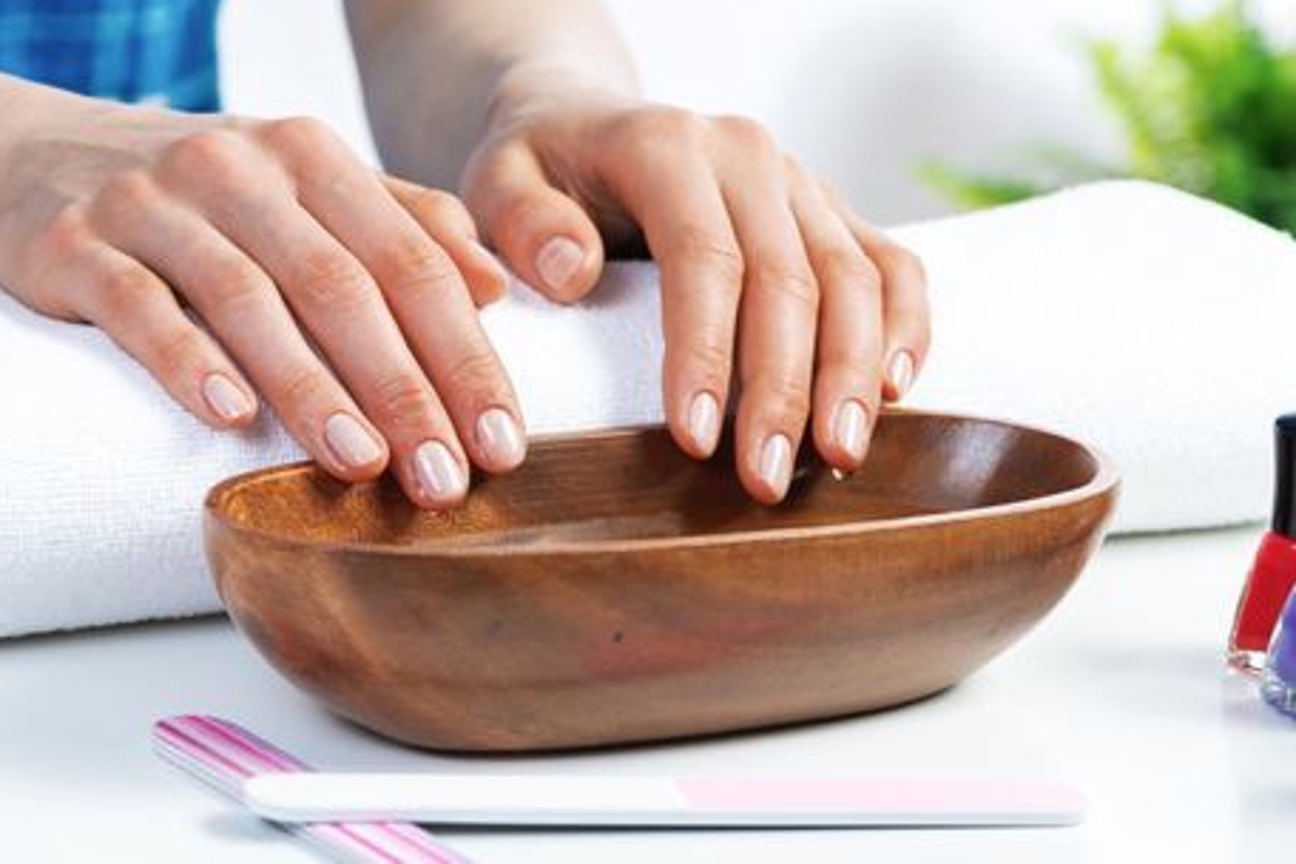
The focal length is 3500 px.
Taking depth into account, the white nail file located at 660,802 and the wooden bowl located at 657,584 are 5 cm apart.
Measured from the camera, the spot at 1067,257 is 101 cm away.
From the lens, the white nail file located at 660,802 is about 75 cm away.
In this image, the depth of the wooden bowl located at 657,584 is roughly 76 cm.
Between the spot at 734,555 and the spot at 1004,245, the one that lies farther from the camera is the spot at 1004,245.
The spot at 331,282 is at a depth of 91 cm.
The real-world distance between the spot at 734,555 and the spot at 1004,245 is approximately 28 cm.
